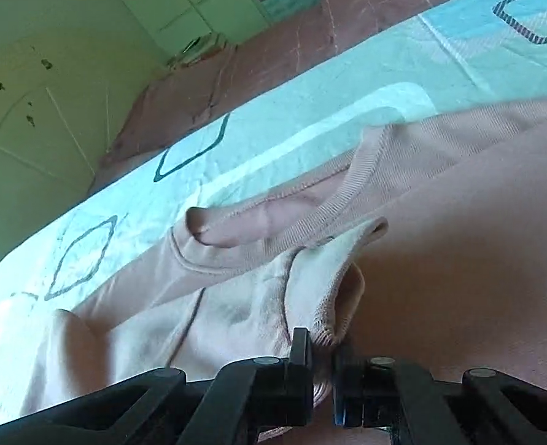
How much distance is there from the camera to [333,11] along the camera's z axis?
1400 millimetres

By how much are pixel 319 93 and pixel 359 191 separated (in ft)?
0.560

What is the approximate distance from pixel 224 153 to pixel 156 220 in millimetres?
96

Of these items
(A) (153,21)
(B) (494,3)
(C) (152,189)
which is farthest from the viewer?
(A) (153,21)

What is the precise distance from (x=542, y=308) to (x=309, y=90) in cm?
33.8

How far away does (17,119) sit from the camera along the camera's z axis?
4.287 ft

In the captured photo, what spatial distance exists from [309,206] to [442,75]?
0.152m

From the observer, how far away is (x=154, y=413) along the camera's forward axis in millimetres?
75

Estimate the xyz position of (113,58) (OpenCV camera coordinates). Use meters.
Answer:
(-0.749, -0.748, 1.936)

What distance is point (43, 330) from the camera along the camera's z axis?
0.448m

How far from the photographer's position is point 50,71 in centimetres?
151.5

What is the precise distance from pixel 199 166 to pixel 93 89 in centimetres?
149.0

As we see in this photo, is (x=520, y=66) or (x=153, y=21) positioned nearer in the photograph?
(x=520, y=66)

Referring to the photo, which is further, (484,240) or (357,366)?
(484,240)

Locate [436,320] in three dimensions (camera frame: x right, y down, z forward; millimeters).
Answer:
(75, 45, 200)

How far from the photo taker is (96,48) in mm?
1841

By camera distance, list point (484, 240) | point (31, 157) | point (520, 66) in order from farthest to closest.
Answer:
1. point (31, 157)
2. point (520, 66)
3. point (484, 240)

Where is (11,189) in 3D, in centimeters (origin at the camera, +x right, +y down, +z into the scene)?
(-77.6, -9.8, 120.2)

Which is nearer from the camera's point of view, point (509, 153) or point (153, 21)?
point (509, 153)

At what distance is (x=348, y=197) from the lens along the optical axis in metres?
0.300

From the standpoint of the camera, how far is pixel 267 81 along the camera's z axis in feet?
4.616

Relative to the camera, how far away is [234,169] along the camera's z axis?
1.406 feet

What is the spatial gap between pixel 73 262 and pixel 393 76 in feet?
1.359
